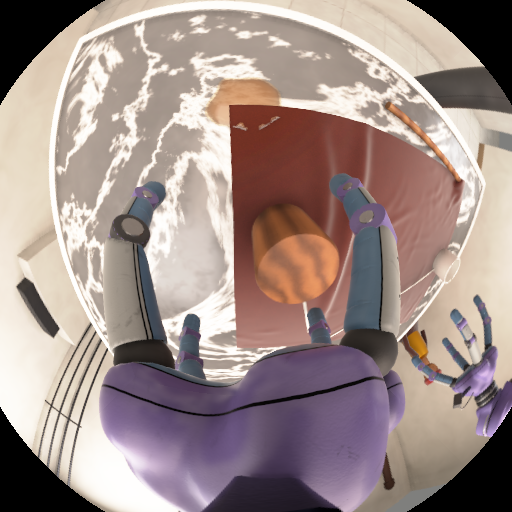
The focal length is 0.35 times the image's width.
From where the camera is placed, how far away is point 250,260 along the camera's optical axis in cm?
29.7

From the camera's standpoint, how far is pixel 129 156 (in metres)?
0.20

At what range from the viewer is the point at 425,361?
848 millimetres

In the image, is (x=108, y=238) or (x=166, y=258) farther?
(x=166, y=258)

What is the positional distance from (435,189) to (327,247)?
13.90 inches

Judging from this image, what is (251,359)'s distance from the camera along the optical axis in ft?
1.56

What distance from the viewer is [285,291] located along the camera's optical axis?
195 mm

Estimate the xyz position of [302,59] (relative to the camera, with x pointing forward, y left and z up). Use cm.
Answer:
(13.6, -6.6, 27.8)

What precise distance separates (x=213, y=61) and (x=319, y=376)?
0.32 metres

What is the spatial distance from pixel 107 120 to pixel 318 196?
0.36 meters

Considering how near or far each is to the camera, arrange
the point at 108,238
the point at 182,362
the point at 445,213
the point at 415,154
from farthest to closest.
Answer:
the point at 445,213 → the point at 415,154 → the point at 182,362 → the point at 108,238

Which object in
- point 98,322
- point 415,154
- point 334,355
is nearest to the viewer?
point 334,355

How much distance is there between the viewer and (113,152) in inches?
7.32

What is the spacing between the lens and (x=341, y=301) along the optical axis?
364 mm

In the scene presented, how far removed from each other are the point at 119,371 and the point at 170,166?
0.840 ft

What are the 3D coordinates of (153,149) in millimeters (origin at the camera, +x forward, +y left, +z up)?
(197, 148, 153)

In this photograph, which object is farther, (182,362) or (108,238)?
(182,362)

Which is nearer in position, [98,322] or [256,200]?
[256,200]

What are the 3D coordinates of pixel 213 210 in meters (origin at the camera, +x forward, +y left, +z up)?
(0.252, 0.062, 0.067)

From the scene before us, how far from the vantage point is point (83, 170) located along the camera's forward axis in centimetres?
18.7

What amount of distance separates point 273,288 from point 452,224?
0.54 meters

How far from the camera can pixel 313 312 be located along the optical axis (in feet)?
0.67

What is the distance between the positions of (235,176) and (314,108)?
0.15m
